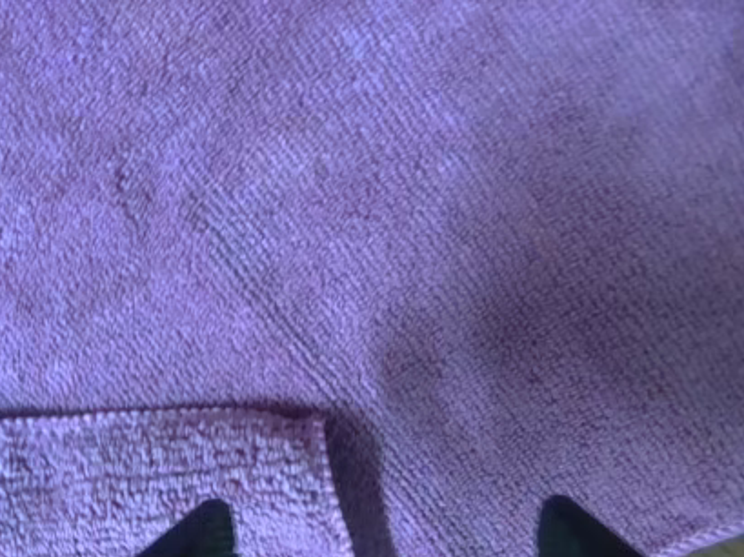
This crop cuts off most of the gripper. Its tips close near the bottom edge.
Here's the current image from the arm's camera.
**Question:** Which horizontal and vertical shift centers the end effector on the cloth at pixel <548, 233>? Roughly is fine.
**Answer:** Move 4 centimetres to the right and 4 centimetres up.

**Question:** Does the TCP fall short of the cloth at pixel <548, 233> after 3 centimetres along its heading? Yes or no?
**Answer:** yes

